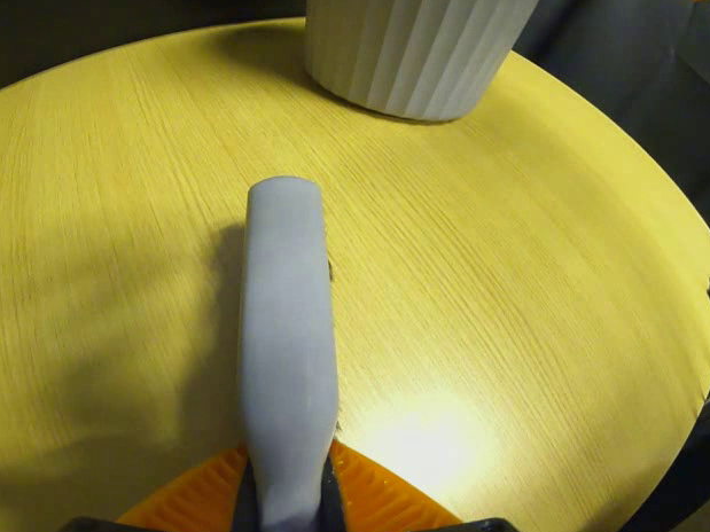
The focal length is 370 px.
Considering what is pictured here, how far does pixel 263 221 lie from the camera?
0.459 feet

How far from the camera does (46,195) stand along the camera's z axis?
6.62 inches

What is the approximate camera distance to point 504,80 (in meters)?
0.41

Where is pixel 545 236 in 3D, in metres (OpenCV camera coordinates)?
(0.147, -0.026, 0.254)

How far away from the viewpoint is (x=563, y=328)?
0.707 ft

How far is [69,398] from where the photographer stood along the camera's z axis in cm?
12.2

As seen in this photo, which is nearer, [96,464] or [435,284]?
[96,464]

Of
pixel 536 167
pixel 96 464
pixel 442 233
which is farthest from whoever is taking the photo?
pixel 536 167

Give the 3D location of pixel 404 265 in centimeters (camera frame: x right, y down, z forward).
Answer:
(2.8, 0.0, 20.7)

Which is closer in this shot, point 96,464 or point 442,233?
point 96,464

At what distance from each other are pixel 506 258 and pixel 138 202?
9.23 inches

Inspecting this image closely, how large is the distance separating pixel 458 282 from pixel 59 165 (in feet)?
0.91

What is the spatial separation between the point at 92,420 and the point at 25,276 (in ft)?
0.33

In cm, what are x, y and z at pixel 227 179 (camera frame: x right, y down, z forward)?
(-7.6, -6.1, 21.0)

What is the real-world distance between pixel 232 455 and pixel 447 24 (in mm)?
302

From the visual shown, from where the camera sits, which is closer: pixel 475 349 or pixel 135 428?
pixel 135 428

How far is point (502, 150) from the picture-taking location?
0.986 feet

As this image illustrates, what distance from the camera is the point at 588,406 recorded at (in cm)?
19.1

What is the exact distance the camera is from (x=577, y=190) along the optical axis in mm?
304

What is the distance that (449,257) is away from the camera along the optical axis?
0.717 ft

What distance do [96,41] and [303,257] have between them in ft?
1.29

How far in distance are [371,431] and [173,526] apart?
0.345ft

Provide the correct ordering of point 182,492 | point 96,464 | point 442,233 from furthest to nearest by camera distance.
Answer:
point 442,233 > point 96,464 > point 182,492
